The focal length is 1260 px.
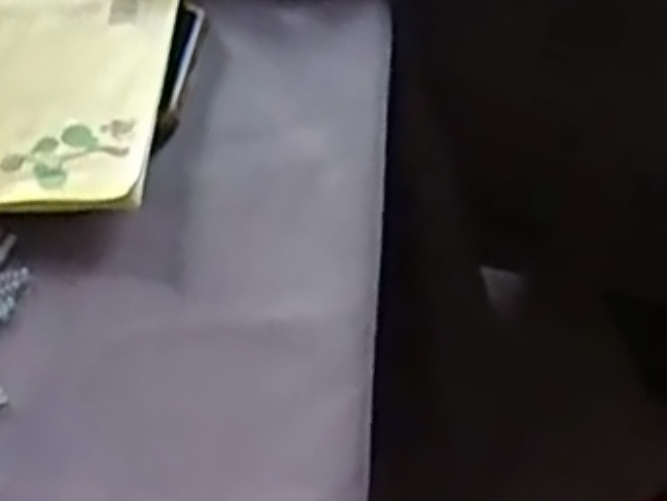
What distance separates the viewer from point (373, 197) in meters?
0.474

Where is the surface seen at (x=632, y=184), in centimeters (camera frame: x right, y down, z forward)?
(16.1, -3.6, 68.5)

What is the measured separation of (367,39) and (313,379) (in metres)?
0.184

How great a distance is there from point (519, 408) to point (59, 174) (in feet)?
1.620

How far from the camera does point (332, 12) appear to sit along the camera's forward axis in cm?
54.2

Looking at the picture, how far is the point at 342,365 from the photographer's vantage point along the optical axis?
0.414 metres

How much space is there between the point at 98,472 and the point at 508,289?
1.461ft

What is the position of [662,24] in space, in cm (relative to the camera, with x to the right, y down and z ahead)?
(15.0, -10.3, 58.0)

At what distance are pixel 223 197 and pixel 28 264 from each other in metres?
0.077

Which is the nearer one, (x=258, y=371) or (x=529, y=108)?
(x=258, y=371)

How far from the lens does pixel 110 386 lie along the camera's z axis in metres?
0.418

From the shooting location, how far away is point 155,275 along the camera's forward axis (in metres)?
0.447

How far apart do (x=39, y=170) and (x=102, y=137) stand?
0.027 m

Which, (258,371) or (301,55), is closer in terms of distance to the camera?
(258,371)

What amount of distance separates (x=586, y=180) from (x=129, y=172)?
0.311 m

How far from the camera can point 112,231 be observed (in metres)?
0.456

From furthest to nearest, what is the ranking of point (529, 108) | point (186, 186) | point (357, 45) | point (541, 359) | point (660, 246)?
point (541, 359) → point (660, 246) → point (529, 108) → point (357, 45) → point (186, 186)

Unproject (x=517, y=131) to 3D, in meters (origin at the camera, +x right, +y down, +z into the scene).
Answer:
(0.096, -0.062, 0.660)

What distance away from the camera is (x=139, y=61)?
0.501 meters

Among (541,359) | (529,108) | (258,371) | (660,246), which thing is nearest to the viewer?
(258,371)

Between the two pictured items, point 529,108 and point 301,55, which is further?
point 529,108

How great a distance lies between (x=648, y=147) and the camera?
66.1 centimetres

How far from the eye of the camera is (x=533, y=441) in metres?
0.892
